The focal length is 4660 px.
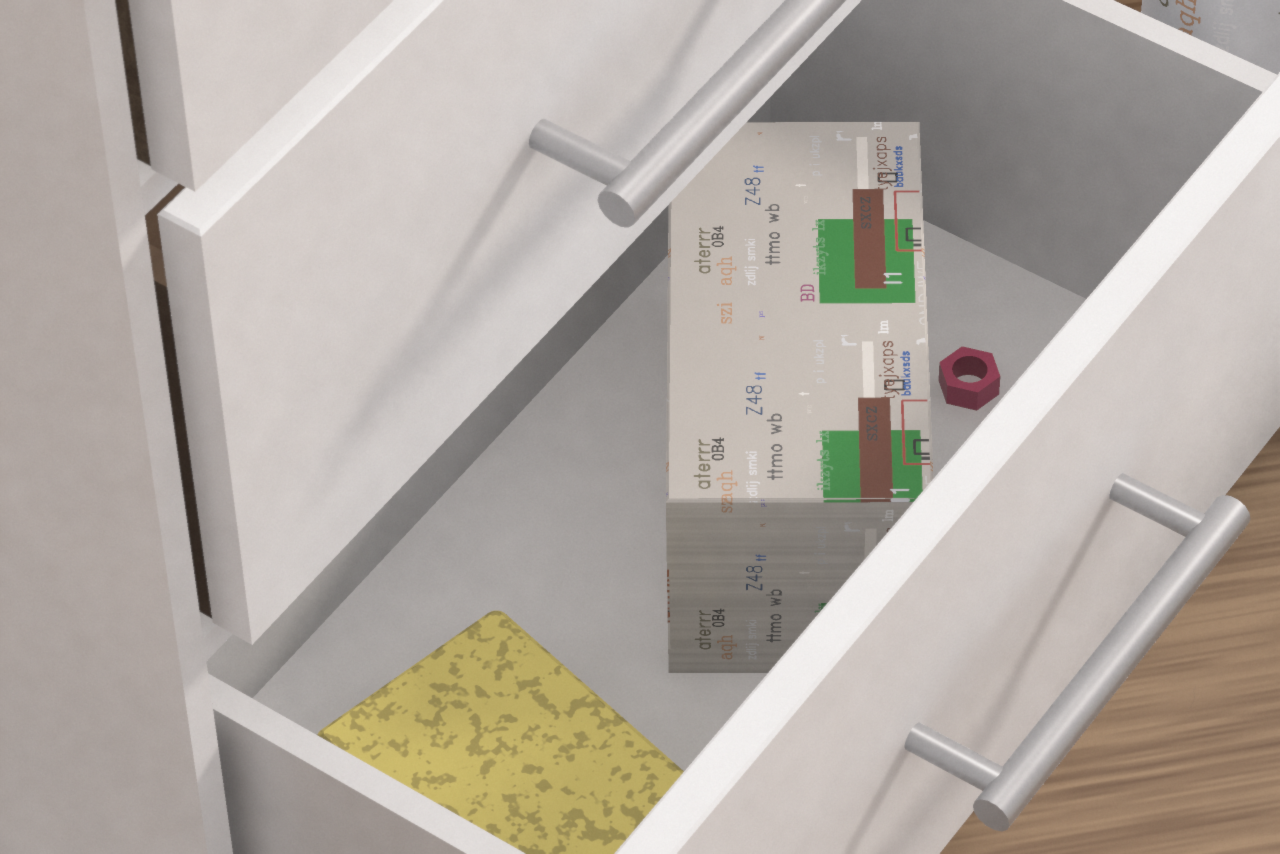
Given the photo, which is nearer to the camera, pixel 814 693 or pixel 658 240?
pixel 814 693

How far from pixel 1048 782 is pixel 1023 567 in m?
0.10

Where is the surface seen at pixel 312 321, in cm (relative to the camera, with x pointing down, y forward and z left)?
(-2.4, 106.8, 7.5)

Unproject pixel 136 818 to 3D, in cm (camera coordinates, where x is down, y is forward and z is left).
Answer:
(9.9, 118.4, 12.8)

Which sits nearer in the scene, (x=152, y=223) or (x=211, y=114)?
(x=211, y=114)

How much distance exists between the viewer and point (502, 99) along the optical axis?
110.0cm

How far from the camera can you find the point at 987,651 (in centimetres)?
122.2

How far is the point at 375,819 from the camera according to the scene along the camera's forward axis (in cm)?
114.1

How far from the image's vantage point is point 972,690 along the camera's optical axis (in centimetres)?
122.6

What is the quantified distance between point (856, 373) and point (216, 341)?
0.29 metres

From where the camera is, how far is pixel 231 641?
4.180ft

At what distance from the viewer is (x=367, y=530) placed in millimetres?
1316

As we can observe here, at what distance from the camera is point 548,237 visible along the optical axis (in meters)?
1.16

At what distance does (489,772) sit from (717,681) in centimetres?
8.6

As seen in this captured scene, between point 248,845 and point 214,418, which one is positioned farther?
point 248,845

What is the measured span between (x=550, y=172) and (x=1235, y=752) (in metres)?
0.29

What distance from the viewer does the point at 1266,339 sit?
1312 mm
